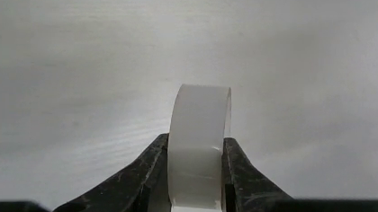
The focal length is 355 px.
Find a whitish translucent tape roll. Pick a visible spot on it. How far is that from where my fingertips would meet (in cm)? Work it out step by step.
Where the fingertips would meet: at (198, 144), depth ≈ 14.9 cm
Whitish translucent tape roll: at (199, 121), depth ≈ 13.9 cm
Ahead = object depth − fingertip depth = 13.9 − 14.9 = -1.0 cm
Right of the fingertips ≈ 0.1 cm
Down from the fingertips ≈ -1.0 cm
Distance = √(ahead² + right² + down²) = √((-1.0)² + 0.1² + (-1.0)²) = 1.4 cm
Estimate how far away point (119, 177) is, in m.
0.097
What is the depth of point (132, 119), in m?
0.241
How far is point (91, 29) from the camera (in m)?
0.222
